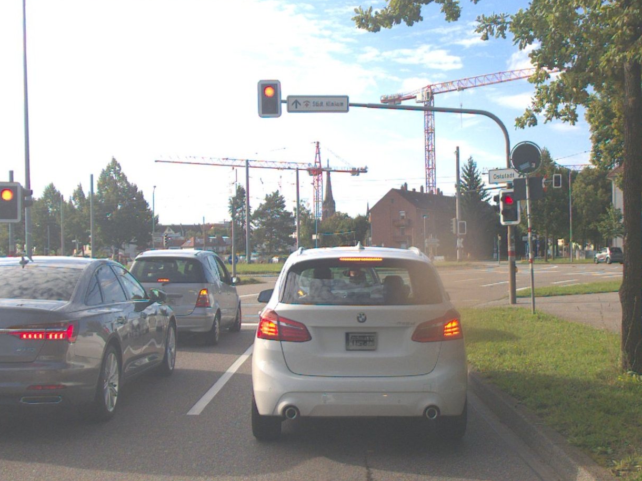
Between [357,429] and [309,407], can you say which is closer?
[309,407]

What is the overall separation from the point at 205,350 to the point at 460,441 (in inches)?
290

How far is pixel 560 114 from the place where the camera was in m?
10.7

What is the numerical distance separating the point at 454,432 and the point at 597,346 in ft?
18.3

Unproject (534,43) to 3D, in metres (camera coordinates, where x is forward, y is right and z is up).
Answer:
(7.92, 2.01, 1.76)

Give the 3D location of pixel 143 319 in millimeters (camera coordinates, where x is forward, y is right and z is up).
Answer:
(9209, -1906, -811)

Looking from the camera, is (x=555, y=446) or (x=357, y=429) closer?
(x=555, y=446)

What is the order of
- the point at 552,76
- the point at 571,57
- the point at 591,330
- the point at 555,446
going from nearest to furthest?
the point at 555,446 → the point at 571,57 → the point at 552,76 → the point at 591,330

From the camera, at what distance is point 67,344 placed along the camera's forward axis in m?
7.10

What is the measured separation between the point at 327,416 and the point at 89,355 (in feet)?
7.19

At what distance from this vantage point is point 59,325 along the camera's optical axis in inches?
280

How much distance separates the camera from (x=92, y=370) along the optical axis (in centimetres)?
729

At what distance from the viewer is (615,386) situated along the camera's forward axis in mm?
8149

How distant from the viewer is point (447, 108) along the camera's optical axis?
2440 centimetres

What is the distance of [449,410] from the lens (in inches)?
252

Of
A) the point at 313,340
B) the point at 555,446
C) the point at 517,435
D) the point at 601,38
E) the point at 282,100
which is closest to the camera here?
the point at 555,446

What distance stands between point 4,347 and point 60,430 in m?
0.81

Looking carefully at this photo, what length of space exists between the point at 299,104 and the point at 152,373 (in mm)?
14660

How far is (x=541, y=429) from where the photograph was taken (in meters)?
6.68

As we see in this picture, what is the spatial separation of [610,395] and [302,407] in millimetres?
3123

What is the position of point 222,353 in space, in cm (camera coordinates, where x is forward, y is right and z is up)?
(1327, -152, -168)

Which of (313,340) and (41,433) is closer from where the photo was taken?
(313,340)

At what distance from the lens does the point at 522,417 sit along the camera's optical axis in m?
7.26
